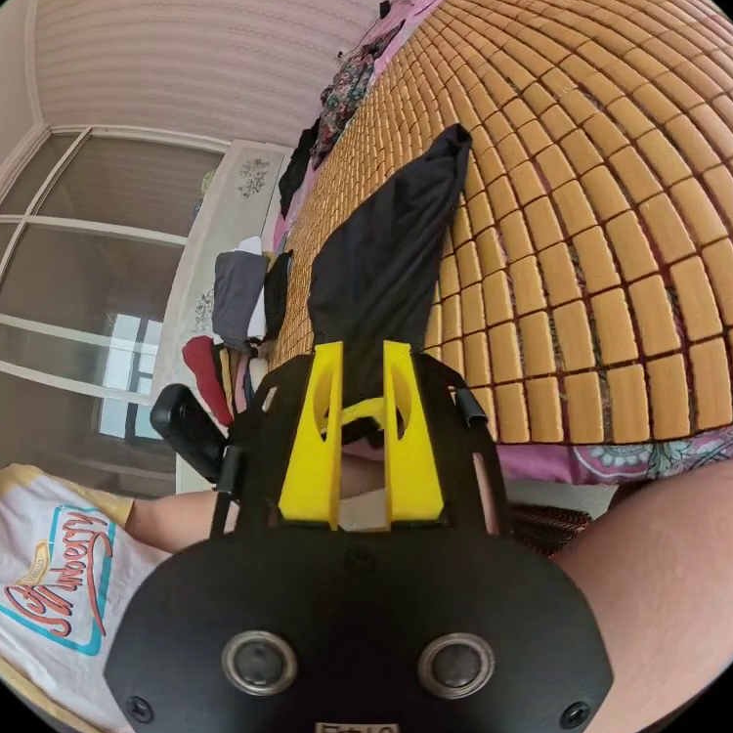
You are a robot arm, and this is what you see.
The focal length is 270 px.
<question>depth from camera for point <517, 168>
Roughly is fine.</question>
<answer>The camera is 7 inches from point <517, 168>.</answer>
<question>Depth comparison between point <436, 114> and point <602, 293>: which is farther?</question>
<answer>Point <436, 114> is farther.</answer>
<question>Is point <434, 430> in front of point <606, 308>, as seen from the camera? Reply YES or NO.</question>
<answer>YES</answer>
